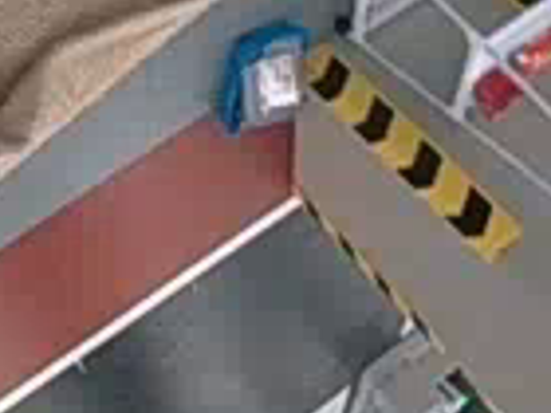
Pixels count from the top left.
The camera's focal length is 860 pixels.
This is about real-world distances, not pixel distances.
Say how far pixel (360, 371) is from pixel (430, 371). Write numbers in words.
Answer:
one hundred one centimetres
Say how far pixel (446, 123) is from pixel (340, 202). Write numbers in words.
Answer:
sixty-one centimetres
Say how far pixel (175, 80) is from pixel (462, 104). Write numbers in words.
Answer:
seventy-six centimetres
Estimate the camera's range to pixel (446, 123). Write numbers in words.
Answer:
two hundred forty centimetres
